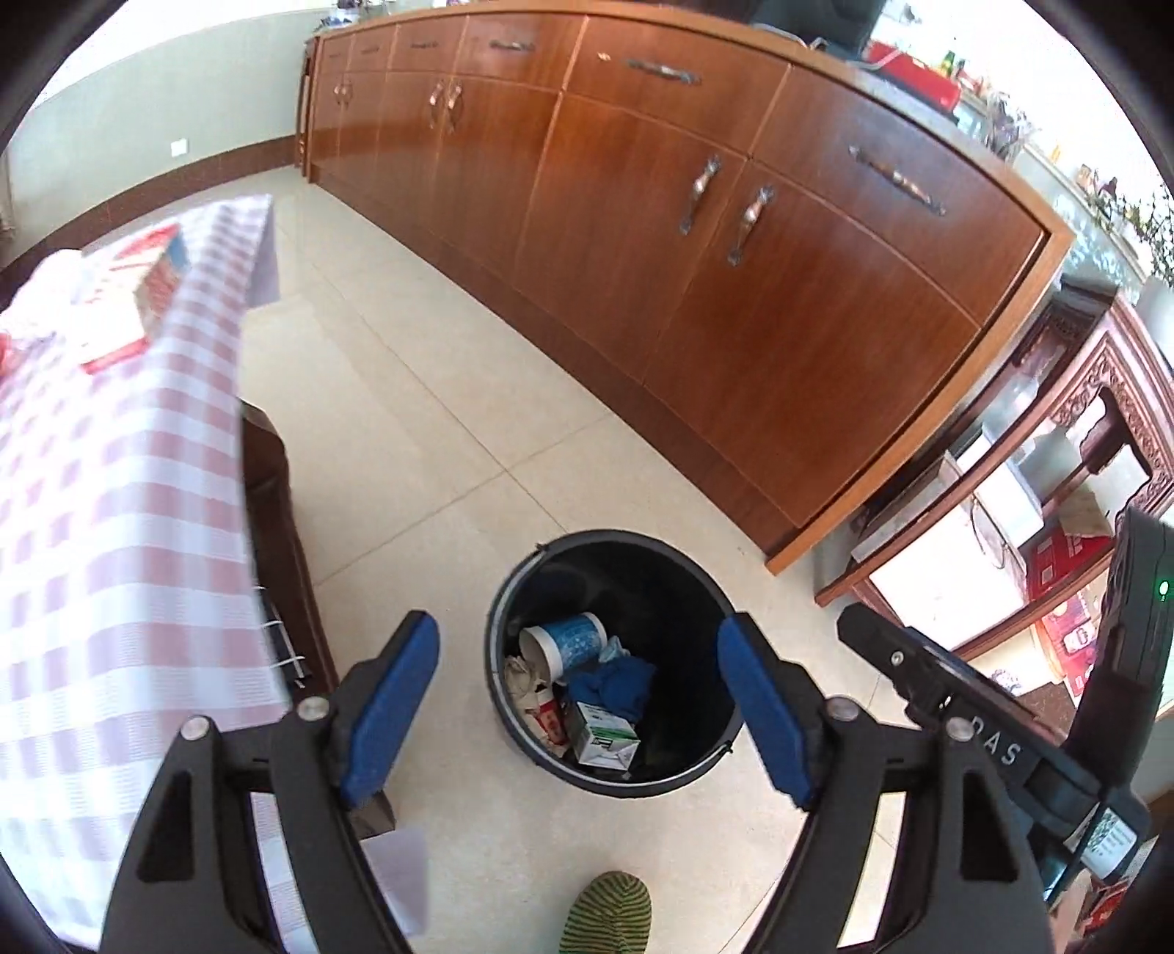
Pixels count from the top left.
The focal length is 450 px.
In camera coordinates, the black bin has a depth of 47.9 centimetres.
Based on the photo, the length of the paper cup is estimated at 9.7 centimetres.
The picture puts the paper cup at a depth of 47.2 centimetres.
